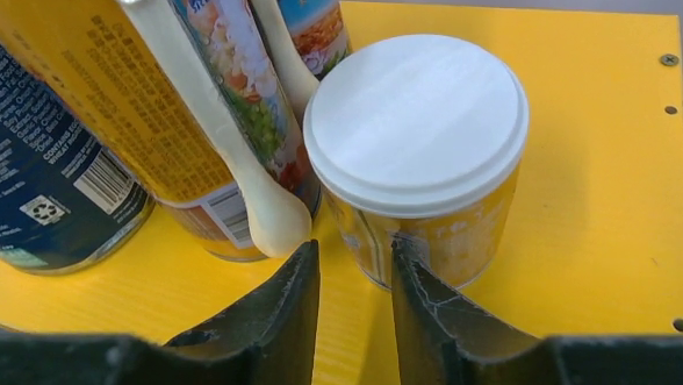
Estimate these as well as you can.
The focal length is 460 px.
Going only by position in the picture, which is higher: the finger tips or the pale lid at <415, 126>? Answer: the pale lid at <415, 126>
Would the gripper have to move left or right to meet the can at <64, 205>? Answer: left
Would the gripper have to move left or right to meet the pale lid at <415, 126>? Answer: right
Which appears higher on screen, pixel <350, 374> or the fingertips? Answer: the fingertips
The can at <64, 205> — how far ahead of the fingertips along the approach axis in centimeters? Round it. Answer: 3 cm
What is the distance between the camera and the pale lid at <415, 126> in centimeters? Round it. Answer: 13 cm
